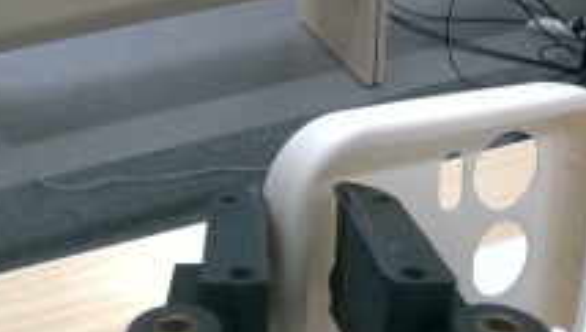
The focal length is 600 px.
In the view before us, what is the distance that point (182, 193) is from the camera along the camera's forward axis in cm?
143.5

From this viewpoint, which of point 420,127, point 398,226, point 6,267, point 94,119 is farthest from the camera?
point 94,119

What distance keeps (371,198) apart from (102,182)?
148.0 centimetres

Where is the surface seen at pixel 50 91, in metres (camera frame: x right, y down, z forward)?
(-0.796, -0.242, 1.907)

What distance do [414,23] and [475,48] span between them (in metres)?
0.25

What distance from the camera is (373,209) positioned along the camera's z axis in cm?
9.4

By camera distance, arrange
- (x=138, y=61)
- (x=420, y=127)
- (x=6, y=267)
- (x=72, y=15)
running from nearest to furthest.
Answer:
1. (x=420, y=127)
2. (x=6, y=267)
3. (x=72, y=15)
4. (x=138, y=61)

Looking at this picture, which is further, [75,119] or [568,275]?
[75,119]

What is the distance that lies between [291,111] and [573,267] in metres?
1.56

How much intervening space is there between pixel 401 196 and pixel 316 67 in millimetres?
1829

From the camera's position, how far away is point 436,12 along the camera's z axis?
6.861ft

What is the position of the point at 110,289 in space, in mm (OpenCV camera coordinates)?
(-102, 69, 323)

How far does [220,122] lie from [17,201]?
58.9 cm

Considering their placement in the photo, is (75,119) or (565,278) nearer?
(565,278)

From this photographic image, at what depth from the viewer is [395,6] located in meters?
2.06

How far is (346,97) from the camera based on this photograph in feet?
5.79

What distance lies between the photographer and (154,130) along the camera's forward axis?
1.69 metres

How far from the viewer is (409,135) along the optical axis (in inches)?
4.53

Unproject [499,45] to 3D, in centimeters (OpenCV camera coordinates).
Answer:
(65.1, -38.0, 194.9)

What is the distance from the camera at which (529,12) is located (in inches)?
80.42

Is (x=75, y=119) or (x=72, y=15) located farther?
(x=75, y=119)

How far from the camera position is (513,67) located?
72.01 inches

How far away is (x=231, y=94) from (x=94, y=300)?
1.55 meters
